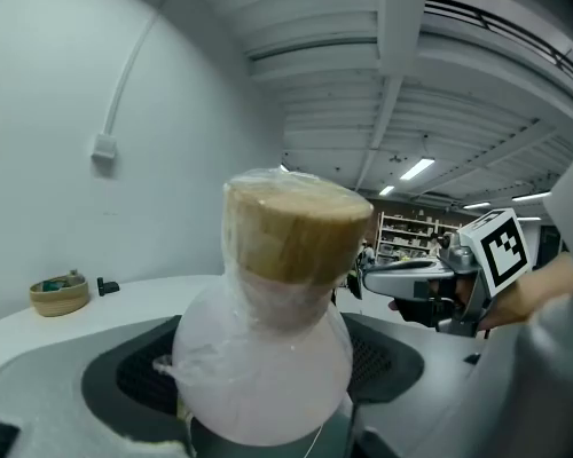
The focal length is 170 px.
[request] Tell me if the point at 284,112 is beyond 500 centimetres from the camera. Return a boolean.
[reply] False
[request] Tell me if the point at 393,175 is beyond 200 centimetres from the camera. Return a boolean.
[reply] True
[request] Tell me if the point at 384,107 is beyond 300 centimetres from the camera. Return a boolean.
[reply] False
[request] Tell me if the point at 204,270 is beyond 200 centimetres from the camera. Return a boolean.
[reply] False
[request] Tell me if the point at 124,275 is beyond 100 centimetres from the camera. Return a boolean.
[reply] False
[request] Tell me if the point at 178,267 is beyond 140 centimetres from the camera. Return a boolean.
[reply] False
